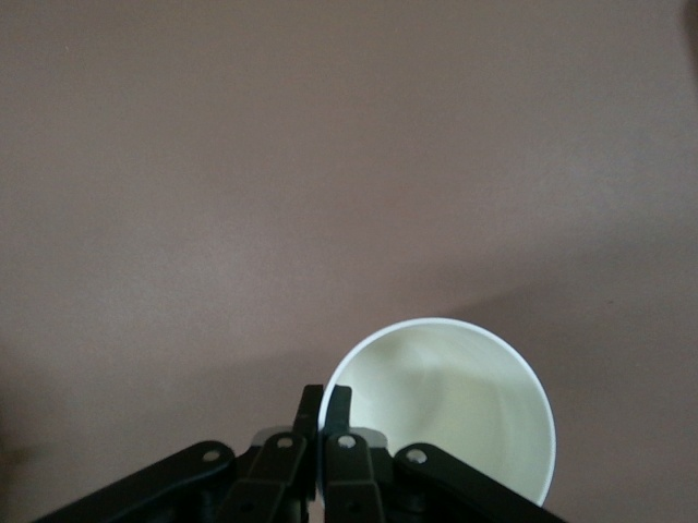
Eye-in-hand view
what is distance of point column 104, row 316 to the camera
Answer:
about 323mm
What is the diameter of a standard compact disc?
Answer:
A standard compact disc is 12 centimetres in diameter.
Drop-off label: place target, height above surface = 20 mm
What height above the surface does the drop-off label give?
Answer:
The label gives a height of 20 mm above the surface.
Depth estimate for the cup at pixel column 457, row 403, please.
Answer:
about 189mm
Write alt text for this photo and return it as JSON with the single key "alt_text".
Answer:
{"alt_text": "A black gripper holding the rim of a white cup above a plain brownish surface."}
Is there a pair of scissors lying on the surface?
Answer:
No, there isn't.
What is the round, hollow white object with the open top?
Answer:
A cup.
